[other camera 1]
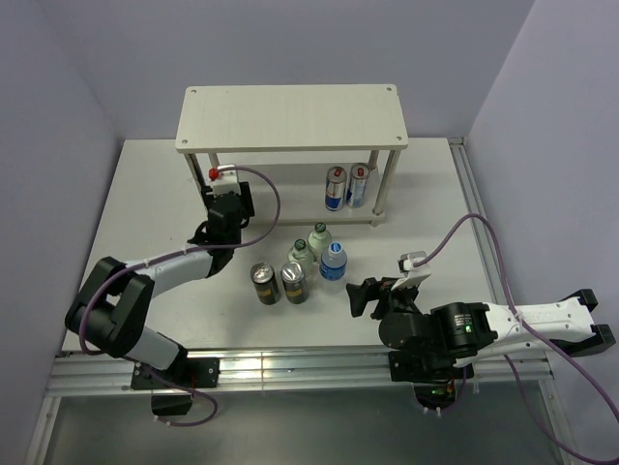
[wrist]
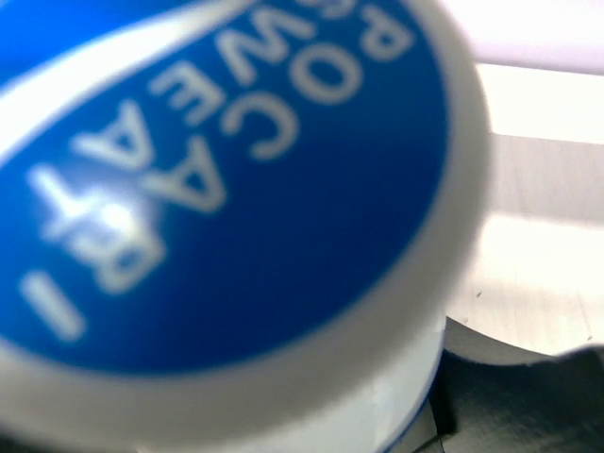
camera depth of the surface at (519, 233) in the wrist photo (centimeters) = 25
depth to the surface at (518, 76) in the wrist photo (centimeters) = 39
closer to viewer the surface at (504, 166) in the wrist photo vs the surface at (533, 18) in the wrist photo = surface at (504, 166) in the wrist photo
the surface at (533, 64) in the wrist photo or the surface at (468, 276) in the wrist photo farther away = surface at (533, 64) in the wrist photo
